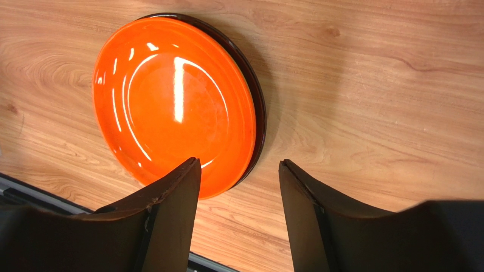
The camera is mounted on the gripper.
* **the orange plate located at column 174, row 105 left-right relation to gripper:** Left
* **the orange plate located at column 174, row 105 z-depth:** 8 inches
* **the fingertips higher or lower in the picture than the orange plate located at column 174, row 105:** Lower
